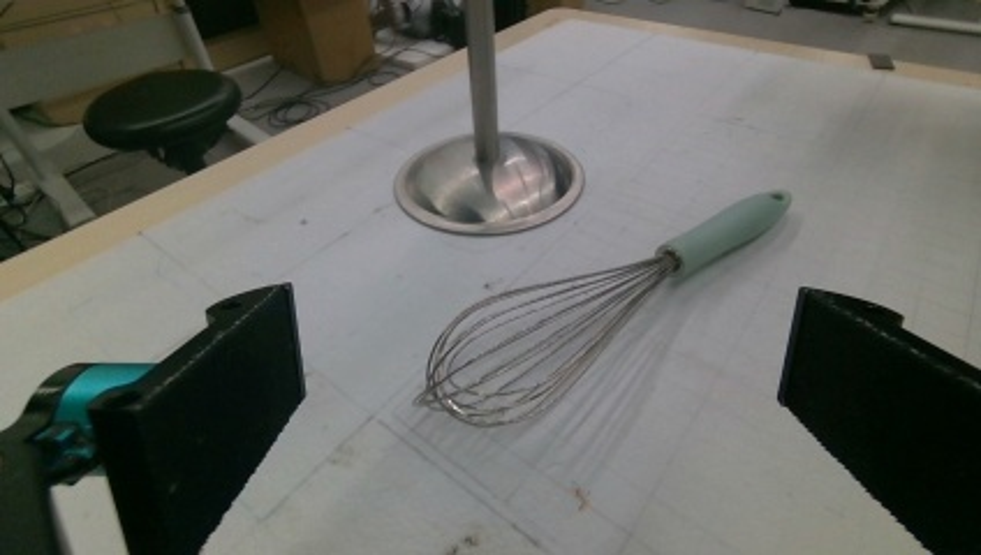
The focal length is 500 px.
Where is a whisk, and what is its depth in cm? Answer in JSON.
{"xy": [517, 350], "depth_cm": 27.2}
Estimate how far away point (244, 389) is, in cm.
7.7
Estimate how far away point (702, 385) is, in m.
0.25
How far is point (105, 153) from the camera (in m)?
1.82
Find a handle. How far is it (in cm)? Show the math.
Position in the image: (750, 216)
Edges: (720, 214), (738, 246)
Size in the image = sqrt((738 - 720)**2 + (246 - 214)**2) = 37 px
True size ~ 2.3 cm
Depth = focal length * true size / size in the image = 500 * 2.3 / 37 = 31.1 cm
